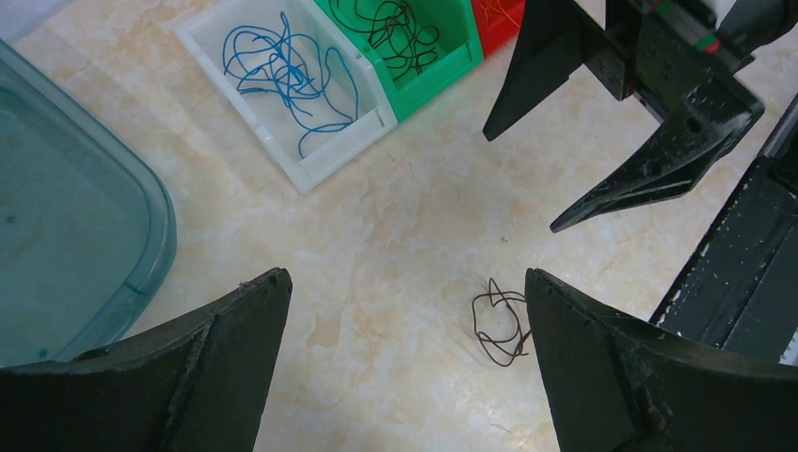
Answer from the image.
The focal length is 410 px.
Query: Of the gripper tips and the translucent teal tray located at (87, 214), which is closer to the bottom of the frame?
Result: the gripper tips
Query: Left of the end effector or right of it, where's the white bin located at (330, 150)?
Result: left
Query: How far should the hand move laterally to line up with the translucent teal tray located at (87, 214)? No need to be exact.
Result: left: 315 millimeters
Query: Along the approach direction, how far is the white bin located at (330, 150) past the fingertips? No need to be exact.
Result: ~223 millimeters
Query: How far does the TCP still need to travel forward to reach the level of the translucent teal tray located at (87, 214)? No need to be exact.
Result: ~183 millimeters
